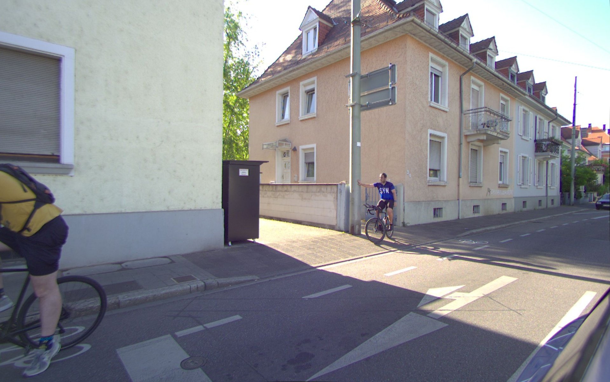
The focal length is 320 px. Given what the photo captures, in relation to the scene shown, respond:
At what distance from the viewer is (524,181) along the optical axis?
22.1m

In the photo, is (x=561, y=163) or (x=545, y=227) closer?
(x=545, y=227)

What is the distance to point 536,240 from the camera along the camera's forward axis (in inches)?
374

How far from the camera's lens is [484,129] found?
1484cm

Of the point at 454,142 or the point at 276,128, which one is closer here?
the point at 454,142

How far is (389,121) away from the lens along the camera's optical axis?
41.5ft

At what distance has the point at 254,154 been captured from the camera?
2054cm

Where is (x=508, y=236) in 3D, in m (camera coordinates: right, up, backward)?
(6.69, -1.54, -10.17)

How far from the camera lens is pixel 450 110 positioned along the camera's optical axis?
14358 mm

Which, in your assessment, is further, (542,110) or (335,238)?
(542,110)

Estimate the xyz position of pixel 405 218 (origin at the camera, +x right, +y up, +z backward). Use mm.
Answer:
(4003, -1142, -12062)

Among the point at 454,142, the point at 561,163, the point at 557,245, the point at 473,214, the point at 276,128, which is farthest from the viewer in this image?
the point at 561,163

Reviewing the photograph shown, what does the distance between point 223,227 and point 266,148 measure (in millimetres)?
12681

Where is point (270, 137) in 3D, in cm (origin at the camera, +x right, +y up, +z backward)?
(-183, 289, -1908)

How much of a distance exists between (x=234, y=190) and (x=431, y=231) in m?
7.08

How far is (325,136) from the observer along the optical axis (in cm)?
1545

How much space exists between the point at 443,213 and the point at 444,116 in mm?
4147

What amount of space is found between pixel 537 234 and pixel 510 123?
1142 centimetres

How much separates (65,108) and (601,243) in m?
13.4

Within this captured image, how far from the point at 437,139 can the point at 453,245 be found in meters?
6.84

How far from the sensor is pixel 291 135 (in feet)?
57.6

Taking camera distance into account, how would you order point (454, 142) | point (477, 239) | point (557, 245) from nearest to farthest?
point (557, 245), point (477, 239), point (454, 142)

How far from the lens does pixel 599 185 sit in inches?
1689
